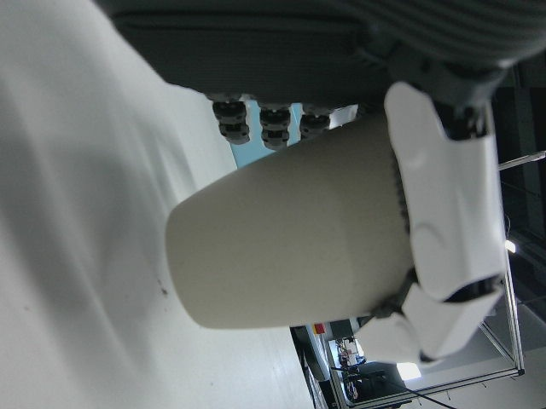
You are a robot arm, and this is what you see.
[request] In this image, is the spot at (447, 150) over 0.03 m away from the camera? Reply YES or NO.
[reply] YES
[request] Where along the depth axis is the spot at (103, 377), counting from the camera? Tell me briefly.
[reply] In camera coordinates, the spot at (103, 377) has a depth of 0.136 m.
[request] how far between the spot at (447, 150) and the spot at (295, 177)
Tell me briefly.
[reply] Taking depth into account, the spot at (447, 150) and the spot at (295, 177) are 0.049 m apart.
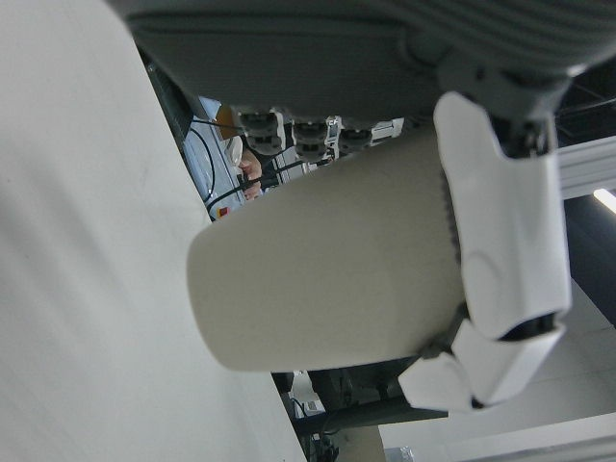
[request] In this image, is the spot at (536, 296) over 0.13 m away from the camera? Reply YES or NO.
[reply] NO
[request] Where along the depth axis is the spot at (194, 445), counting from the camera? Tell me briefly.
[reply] In camera coordinates, the spot at (194, 445) has a depth of 0.422 m.
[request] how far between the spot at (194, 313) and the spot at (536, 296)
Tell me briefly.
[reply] Taking depth into account, the spot at (194, 313) and the spot at (536, 296) are 0.090 m apart.
